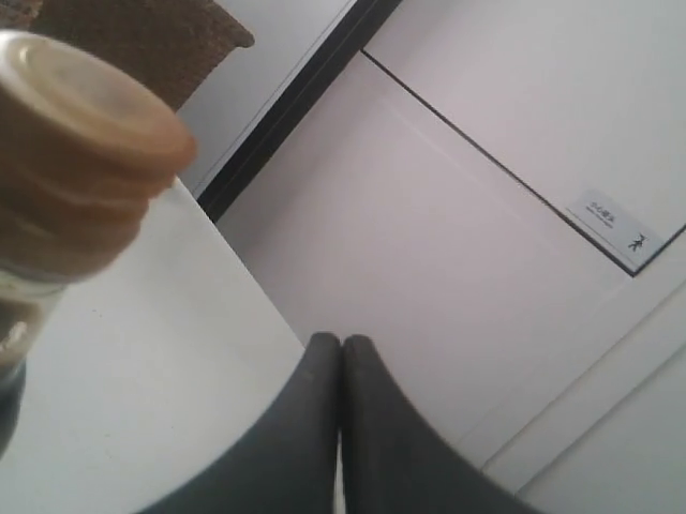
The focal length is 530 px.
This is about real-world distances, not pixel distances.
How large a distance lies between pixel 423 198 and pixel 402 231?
3.38 inches

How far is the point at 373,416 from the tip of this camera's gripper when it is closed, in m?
0.038

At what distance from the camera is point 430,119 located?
1172mm

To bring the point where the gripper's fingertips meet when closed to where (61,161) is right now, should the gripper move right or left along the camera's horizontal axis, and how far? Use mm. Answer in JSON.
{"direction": "left", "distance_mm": 41}

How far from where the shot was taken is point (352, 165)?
1247 millimetres

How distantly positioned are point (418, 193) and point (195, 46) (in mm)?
609

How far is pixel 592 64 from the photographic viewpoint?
1016 mm

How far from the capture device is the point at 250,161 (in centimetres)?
133.7

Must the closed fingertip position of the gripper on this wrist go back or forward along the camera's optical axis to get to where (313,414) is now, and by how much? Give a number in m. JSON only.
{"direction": "back", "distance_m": 0.038}

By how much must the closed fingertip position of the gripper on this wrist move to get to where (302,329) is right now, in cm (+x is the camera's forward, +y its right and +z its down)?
(110.8, -9.0, 19.0)

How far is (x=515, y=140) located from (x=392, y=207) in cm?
28.8

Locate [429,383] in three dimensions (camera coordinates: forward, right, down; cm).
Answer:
(106.5, 17.6, 30.2)

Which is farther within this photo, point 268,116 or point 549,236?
point 268,116

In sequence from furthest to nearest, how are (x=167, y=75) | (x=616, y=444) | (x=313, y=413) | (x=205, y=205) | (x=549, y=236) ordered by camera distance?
(x=205, y=205) → (x=549, y=236) → (x=616, y=444) → (x=167, y=75) → (x=313, y=413)

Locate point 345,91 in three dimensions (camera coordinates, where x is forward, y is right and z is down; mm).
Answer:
(1291, 10, -348)

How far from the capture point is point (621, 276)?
94.5 cm

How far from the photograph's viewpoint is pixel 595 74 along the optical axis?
1.012 metres

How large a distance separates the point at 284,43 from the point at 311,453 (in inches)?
51.26

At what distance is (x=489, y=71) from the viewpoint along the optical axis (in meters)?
1.114

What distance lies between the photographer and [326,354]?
0.103m

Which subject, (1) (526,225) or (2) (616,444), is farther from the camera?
(1) (526,225)

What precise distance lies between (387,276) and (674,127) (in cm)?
60.0

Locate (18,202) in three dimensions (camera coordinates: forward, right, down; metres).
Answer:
(0.080, -0.048, -0.005)

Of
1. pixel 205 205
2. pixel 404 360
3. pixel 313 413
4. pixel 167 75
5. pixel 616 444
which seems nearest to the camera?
pixel 313 413

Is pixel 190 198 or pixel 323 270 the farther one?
pixel 323 270

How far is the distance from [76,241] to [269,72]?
4.159ft

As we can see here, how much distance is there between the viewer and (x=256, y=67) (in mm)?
1303
